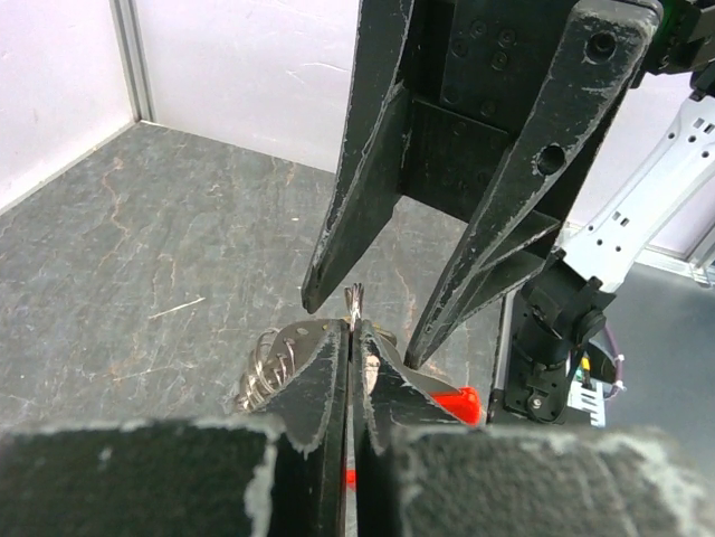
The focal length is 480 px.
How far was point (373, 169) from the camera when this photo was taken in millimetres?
175

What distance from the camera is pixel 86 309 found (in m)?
0.575

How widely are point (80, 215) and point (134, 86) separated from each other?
12.74 inches

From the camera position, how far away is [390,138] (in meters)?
0.179

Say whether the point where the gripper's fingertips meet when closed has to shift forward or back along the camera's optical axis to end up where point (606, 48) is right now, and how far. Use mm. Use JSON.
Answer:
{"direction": "back", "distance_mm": 19}

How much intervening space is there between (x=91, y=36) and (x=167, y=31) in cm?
11.8

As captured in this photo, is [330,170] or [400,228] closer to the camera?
[400,228]

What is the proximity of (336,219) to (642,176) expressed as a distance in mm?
410

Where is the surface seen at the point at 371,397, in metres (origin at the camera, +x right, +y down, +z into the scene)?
(0.003, 0.024, 0.089)

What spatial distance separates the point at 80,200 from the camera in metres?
0.715

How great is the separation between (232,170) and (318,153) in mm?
161

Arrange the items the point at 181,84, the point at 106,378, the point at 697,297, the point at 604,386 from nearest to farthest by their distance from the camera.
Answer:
the point at 106,378
the point at 604,386
the point at 697,297
the point at 181,84

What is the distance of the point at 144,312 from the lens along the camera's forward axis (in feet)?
1.909

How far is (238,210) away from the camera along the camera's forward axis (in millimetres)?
743

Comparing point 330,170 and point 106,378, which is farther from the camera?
point 330,170

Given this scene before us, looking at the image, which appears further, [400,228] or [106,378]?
[400,228]

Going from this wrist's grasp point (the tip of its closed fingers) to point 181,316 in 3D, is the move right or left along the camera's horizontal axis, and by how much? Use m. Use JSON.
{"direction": "left", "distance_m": 0.212}

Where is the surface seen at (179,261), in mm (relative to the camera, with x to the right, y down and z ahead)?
(-241, -10, 651)

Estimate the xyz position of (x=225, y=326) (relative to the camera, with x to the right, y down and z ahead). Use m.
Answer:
(-0.160, 0.069, 0.582)

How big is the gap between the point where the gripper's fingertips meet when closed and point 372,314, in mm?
478

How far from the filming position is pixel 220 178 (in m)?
0.795

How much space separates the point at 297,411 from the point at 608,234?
47.4 cm

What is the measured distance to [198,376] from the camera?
1.736ft

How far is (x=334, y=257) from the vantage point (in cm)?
17.5

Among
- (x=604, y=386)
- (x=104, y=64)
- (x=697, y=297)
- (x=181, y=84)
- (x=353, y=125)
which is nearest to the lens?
(x=353, y=125)

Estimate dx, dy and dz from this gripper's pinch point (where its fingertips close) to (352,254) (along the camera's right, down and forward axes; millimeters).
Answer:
(0, -25, 42)

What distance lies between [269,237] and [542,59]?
1.912ft
